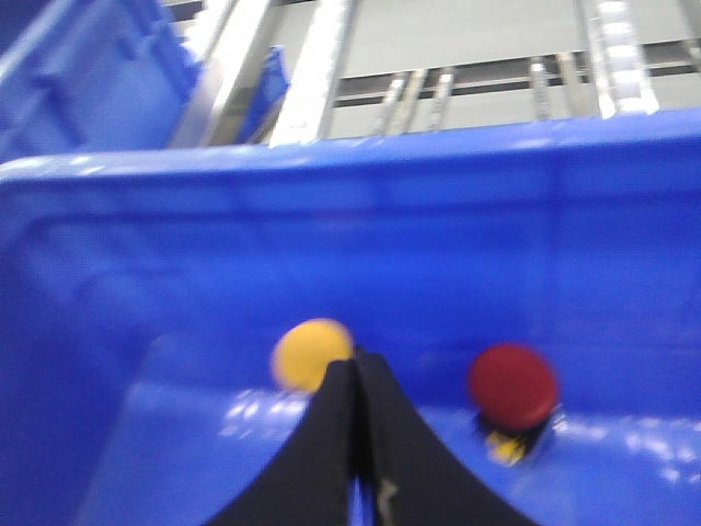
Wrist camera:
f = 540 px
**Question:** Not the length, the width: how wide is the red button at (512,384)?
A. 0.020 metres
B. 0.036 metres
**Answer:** B.

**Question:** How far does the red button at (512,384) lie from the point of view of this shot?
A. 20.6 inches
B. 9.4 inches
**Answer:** B.

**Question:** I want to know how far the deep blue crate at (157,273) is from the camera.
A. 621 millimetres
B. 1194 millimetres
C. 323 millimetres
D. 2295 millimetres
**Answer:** C.

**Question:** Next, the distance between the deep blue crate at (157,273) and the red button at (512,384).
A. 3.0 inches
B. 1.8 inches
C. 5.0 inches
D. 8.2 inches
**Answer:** D.

